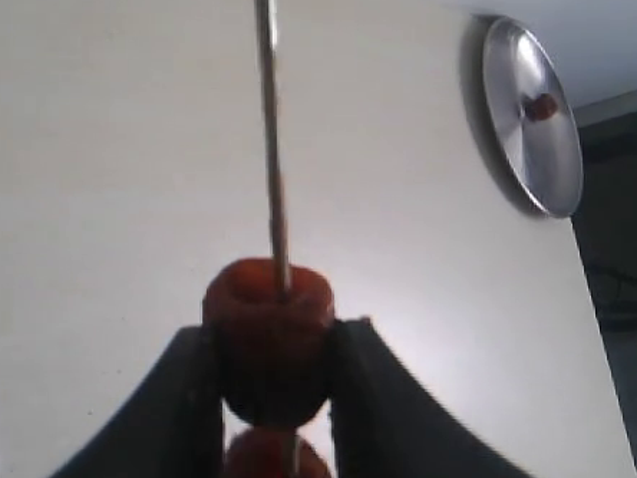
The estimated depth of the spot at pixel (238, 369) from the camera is 0.114 m.
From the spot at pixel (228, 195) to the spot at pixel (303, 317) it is 0.269 m.
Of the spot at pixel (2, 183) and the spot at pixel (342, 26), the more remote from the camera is the spot at pixel (342, 26).
